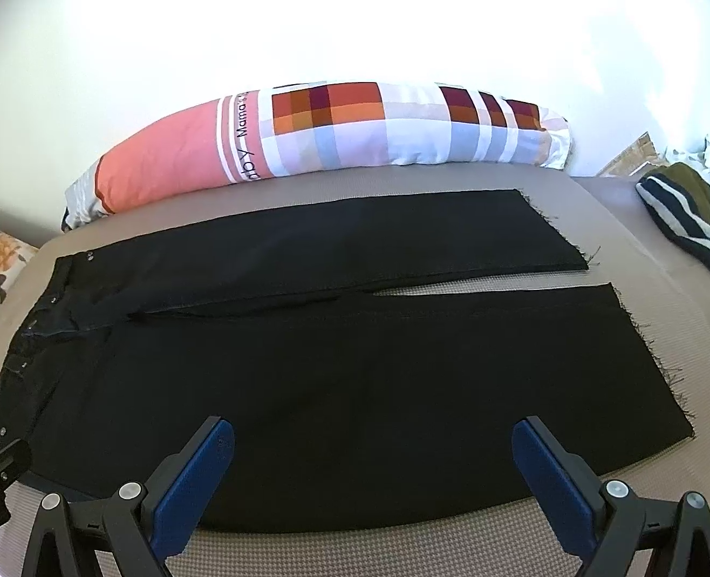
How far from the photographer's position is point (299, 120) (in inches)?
18.20

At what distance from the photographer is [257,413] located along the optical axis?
21.8 centimetres

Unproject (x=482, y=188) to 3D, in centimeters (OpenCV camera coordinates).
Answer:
(19.3, -15.9, 47.3)

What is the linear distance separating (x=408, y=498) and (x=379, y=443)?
0.041 metres

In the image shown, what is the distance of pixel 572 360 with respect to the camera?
0.229 m

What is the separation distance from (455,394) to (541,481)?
0.148m

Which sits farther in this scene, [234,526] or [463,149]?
[463,149]

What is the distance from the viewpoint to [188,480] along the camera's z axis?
0.224 feet

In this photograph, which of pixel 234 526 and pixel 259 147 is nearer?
pixel 234 526

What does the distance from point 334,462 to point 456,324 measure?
15.0 centimetres

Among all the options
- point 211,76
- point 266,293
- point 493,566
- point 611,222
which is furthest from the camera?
point 211,76

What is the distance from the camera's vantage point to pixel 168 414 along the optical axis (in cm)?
21.9

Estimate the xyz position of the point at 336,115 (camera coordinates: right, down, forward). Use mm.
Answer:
(-31, -265, 461)

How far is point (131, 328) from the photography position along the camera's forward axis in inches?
11.40

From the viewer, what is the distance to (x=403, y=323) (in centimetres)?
27.3

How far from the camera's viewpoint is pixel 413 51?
472mm

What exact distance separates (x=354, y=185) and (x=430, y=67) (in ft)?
0.899

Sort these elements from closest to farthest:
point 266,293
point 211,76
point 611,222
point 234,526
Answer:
1. point 234,526
2. point 266,293
3. point 611,222
4. point 211,76

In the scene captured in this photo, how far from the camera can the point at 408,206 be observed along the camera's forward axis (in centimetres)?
42.4

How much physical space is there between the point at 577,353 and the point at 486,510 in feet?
0.519

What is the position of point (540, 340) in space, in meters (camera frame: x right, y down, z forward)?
(0.157, 0.041, 0.248)

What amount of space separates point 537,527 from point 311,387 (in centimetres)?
18.4
